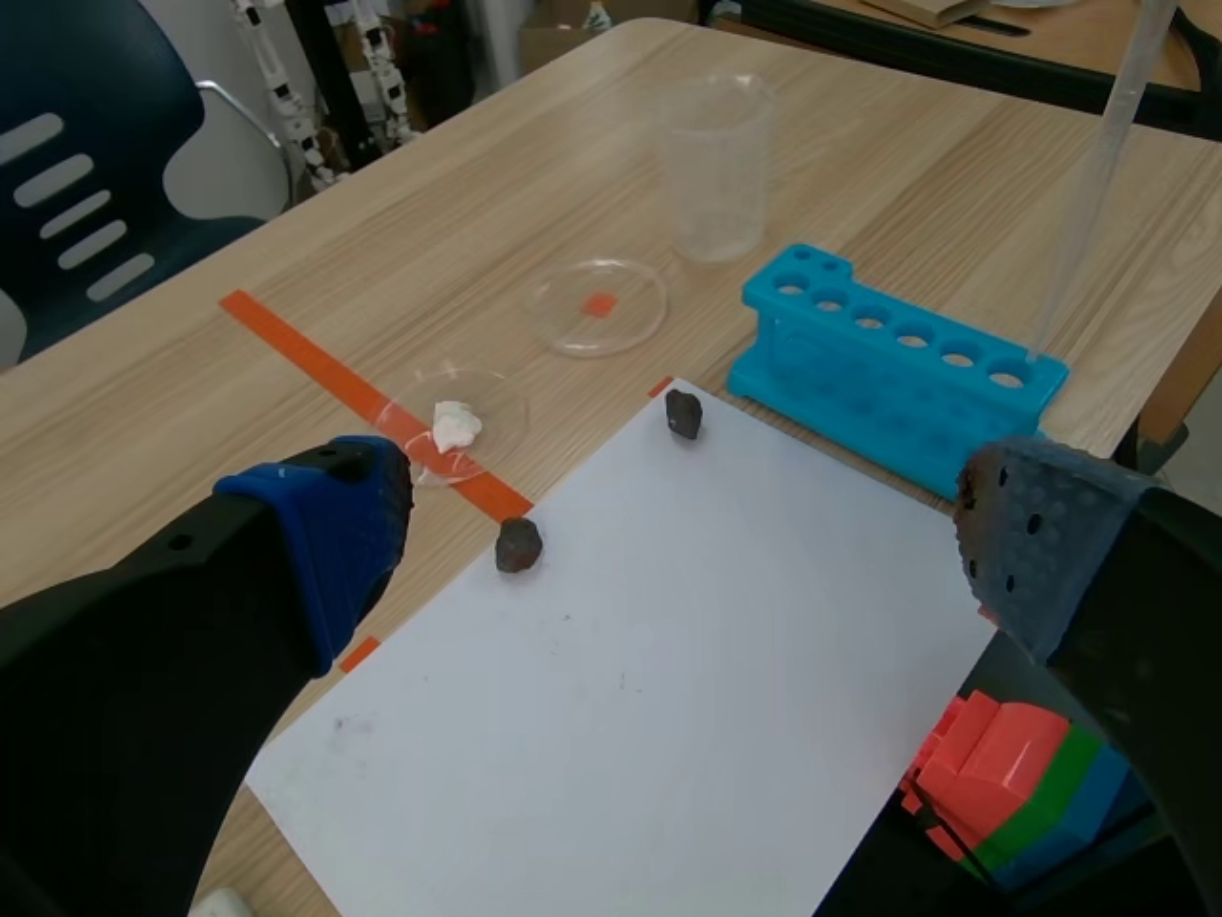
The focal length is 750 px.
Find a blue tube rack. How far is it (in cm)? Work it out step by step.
Position in the image: (898, 383)
Edges: (849, 449), (917, 306)
Apparent size = √((917 - 849)² + (449 - 306)²) = 158 px
Physical size ≈ 8.0 cm
Depth = focal length × physical size / apparent size = 750 × 8.0 / 158 = 38.0 cm
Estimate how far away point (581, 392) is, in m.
0.45
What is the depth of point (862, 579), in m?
0.35
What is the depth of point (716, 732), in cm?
31.1
